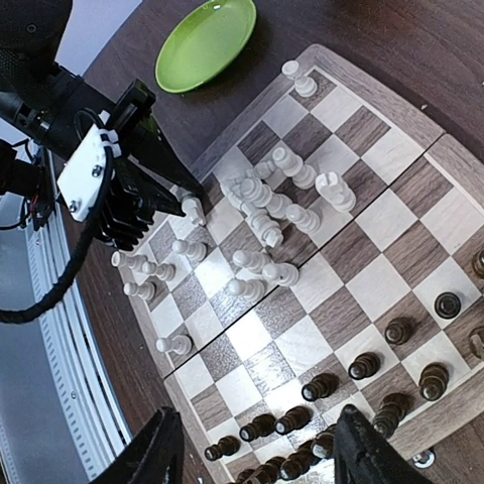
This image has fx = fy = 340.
The sideways and vertical offset from the gripper's axis to the green plate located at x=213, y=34 is five centimetres left and seventeen centimetres up.
The Euclidean distance from the gripper fingertips to the white pawn located at x=196, y=251 is nineteen centimetres.
Right now, the chequered wooden board located at x=377, y=264 is fourteen centimetres from the gripper tips.
In the gripper's forward direction, the gap from the tips to the green plate measures thirty-seven centimetres.
